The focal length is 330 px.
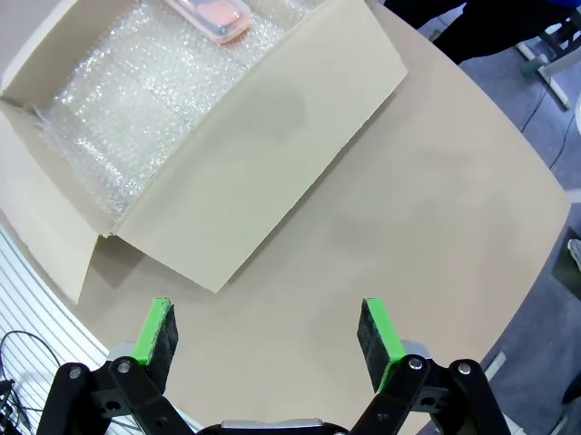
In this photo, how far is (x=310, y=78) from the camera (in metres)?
0.293

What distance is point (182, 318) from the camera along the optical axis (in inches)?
14.35

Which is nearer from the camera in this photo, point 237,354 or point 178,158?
point 178,158

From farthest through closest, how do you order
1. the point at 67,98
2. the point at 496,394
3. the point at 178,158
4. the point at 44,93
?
the point at 496,394
the point at 67,98
the point at 44,93
the point at 178,158

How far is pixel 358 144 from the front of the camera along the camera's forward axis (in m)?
0.373

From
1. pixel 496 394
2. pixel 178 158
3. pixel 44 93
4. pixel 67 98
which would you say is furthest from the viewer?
pixel 496 394

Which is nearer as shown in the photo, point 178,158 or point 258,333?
point 178,158

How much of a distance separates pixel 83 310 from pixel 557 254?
191.8 cm

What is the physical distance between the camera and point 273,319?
1.211ft

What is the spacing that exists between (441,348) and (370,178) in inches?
9.52

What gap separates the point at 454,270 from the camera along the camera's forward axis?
1.245 ft

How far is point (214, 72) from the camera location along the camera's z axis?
355 millimetres

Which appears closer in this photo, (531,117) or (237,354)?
(237,354)

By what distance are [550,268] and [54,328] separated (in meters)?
1.919

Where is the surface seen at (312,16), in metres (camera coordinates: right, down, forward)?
(0.021, -0.198, 0.270)

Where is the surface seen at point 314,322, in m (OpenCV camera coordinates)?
(0.027, 0.115, 0.371)

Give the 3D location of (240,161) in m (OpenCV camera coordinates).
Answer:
(-0.046, -0.057, 0.294)

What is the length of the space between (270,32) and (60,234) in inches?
12.98

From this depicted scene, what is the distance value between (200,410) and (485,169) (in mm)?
492

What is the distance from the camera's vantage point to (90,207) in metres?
0.278

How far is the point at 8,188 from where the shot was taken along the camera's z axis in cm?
28.1

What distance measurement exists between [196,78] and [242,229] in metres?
0.193

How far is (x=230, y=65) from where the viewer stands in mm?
355
